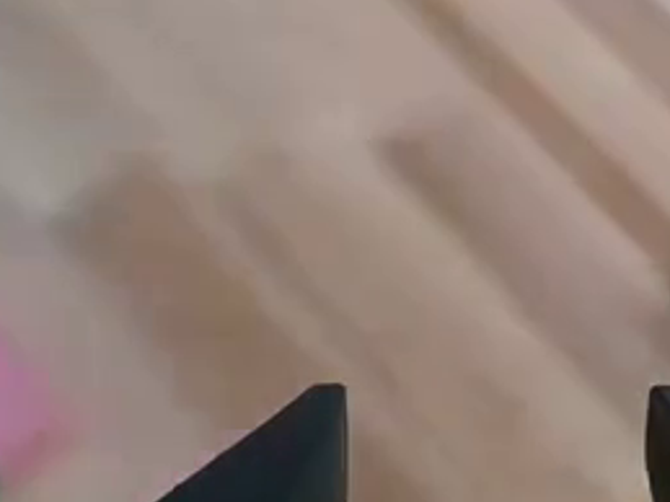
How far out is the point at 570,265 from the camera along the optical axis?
261 mm

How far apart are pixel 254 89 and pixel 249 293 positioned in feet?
0.227

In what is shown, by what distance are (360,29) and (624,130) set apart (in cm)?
9.6

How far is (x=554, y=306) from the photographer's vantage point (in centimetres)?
25.7

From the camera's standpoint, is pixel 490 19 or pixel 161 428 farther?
pixel 490 19

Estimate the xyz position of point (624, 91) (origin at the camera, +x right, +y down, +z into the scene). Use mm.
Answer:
(100, -55, 281)

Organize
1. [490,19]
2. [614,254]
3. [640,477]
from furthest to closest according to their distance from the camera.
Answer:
[490,19] > [614,254] > [640,477]

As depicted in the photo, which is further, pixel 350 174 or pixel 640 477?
pixel 350 174

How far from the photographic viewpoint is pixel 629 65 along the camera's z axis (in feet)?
0.932

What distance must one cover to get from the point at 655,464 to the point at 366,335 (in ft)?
0.522

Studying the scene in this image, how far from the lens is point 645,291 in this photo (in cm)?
25.8

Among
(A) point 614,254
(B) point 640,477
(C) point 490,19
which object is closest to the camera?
(B) point 640,477

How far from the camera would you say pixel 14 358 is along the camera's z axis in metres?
0.253

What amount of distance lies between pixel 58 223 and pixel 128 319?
37mm

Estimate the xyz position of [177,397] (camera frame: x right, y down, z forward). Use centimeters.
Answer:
(-4.5, 4.2, 24.9)

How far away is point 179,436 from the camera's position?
0.806ft

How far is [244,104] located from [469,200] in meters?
0.079

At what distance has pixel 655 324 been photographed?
25.5 cm

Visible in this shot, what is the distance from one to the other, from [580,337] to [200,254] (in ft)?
0.392

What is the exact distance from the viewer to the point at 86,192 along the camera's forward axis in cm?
26.9

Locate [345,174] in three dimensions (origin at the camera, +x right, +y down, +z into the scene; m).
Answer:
(0.004, -0.024, 0.271)

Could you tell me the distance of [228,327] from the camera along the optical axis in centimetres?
25.6
